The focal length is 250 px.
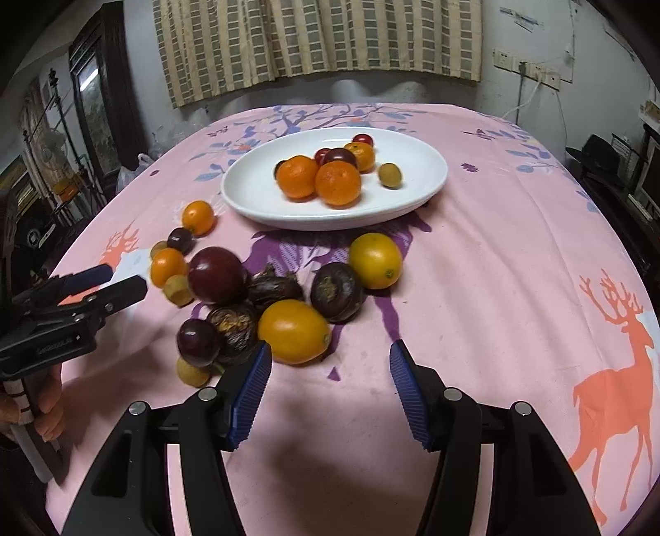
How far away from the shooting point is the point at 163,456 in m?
0.052

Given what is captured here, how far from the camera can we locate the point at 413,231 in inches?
8.49

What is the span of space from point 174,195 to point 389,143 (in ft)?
1.101

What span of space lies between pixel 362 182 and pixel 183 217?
7.98 inches

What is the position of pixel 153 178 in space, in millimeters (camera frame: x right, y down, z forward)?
(-373, -214, 402)

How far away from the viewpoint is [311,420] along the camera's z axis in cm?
12.5

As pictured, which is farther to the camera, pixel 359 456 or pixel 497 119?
pixel 497 119

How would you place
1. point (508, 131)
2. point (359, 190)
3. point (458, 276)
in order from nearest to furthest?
point (458, 276) → point (359, 190) → point (508, 131)

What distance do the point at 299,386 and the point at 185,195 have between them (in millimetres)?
332

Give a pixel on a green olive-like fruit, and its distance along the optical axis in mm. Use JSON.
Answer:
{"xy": [390, 174], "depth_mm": 245}

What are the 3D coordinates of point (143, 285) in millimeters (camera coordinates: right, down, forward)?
(-134, 3, 145)

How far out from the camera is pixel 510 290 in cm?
15.6

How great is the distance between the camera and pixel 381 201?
0.797ft

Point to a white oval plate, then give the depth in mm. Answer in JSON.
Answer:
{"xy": [420, 164], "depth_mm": 276}

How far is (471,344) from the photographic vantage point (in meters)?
0.139

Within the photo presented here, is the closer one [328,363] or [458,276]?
[328,363]

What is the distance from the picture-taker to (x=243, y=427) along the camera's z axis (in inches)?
2.72

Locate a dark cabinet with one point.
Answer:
(98,120)

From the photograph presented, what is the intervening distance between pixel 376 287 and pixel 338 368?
0.058m

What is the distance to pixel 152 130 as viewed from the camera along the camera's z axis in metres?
1.105

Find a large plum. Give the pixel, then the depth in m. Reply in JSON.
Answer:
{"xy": [215, 273], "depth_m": 0.141}
